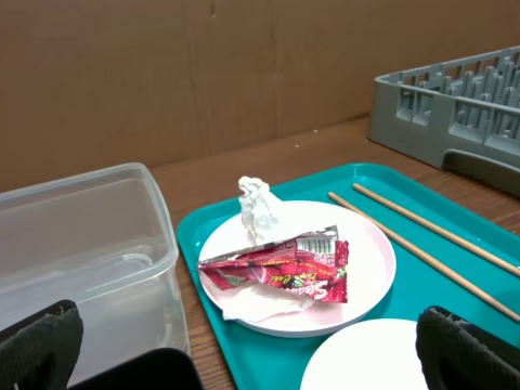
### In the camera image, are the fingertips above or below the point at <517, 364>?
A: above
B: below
A

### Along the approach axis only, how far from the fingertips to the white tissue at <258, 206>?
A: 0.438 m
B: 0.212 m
B

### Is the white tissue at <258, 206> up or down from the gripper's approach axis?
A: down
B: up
A

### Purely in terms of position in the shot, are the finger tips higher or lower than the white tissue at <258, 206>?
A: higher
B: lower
B

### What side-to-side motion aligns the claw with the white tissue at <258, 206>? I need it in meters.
right 0.007 m

